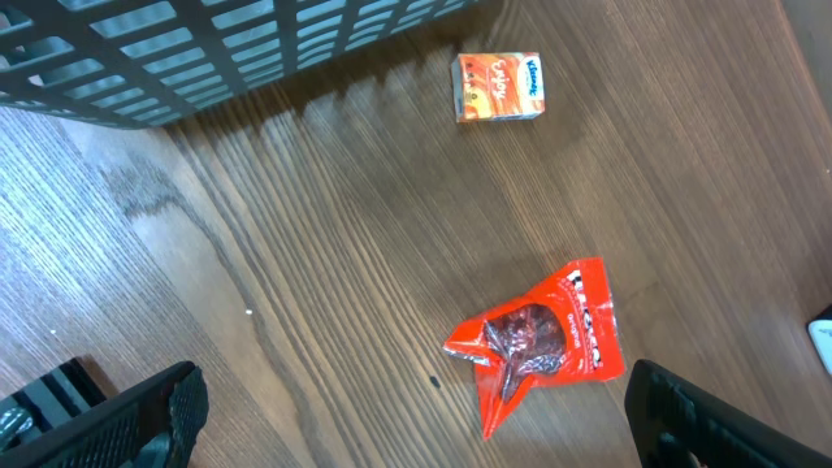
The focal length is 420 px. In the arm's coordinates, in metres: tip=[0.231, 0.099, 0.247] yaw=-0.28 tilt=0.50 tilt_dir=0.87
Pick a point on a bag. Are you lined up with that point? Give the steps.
Bag: pixel (541, 342)
Going straight down, the gripper lands at: (345, 275)
Error right in the picture ≈ 0.153 m
Error up in the picture ≈ -0.052 m
Picture right, in the arm's axes = (cos(yaw), sin(yaw)) = (cos(-0.28), sin(-0.28)) = (0.961, -0.276)
Picture up, in the arm's axes = (-sin(yaw), cos(yaw)) = (0.276, 0.961)
Move = error right * picture right + error up * picture up = 0.153 * (0.961, -0.276) + (-0.052) * (0.276, 0.961) = (0.133, -0.092) m
Target = tip + move = (0.231, 0.099) + (0.133, -0.092) = (0.364, 0.007) m
Distance to move = sqrt(0.133^2 + (-0.092)^2) = 0.162 m
Lined up (within 0.02 m)? 0.162 >= 0.02, so no
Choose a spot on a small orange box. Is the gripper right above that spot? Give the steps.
Small orange box: pixel (498, 78)
Going straight down, the gripper lands at: (345, 275)
Error right in the picture ≈ 0.120 m
Error up in the picture ≈ 0.163 m
Picture right, in the arm's axes = (cos(yaw), sin(yaw)) = (cos(-0.28), sin(-0.28)) = (0.961, -0.276)
Picture up, in the arm's axes = (-sin(yaw), cos(yaw)) = (0.276, 0.961)
Move = error right * picture right + error up * picture up = 0.120 * (0.961, -0.276) + 0.163 * (0.276, 0.961) = (0.160, 0.124) m
Target = tip + move = (0.231, 0.099) + (0.160, 0.124) = (0.391, 0.223) m
Distance to move = sqrt(0.160^2 + 0.124^2) = 0.202 m
Lined up (within 0.02 m)? 0.202 >= 0.02, so no
